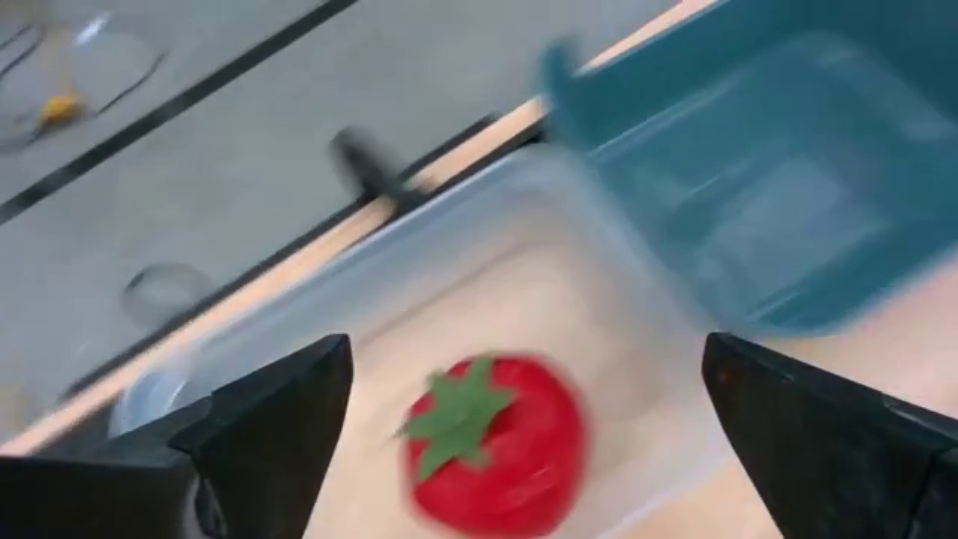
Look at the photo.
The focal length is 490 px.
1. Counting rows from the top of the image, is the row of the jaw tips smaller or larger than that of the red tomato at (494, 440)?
smaller
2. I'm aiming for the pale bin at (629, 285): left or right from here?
right
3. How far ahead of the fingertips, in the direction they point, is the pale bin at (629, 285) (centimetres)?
11.8
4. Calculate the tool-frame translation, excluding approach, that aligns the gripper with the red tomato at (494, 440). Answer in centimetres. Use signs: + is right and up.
(-0.7, -5.0)
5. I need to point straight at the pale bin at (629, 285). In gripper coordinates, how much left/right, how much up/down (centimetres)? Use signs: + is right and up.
(5.8, -2.8)
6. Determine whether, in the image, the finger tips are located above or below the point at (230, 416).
above
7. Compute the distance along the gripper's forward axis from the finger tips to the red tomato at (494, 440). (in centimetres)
3.4
